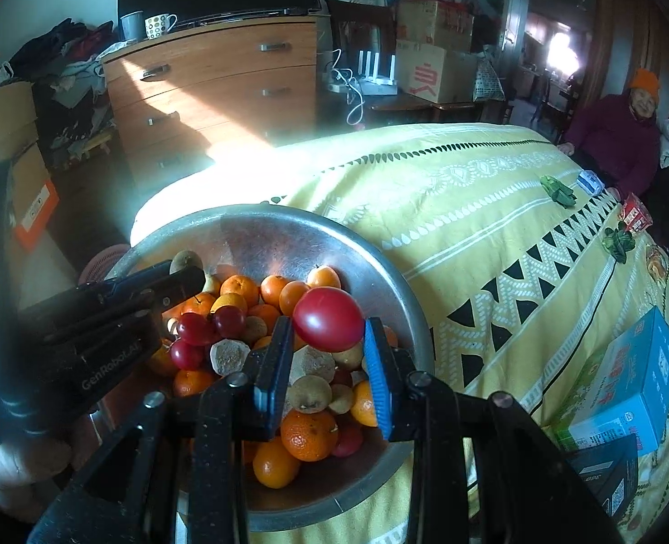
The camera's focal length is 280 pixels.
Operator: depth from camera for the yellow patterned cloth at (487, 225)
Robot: ~397 mm
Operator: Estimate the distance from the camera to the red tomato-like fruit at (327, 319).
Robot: ~109 mm
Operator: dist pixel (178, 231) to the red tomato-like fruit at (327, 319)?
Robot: ~196 mm
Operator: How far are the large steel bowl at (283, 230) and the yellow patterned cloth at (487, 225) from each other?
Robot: ~324 mm
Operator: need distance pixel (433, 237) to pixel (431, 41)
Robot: ~1277 mm
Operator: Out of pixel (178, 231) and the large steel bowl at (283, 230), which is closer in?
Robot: pixel (178, 231)
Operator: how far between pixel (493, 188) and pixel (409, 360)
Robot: ~509 mm
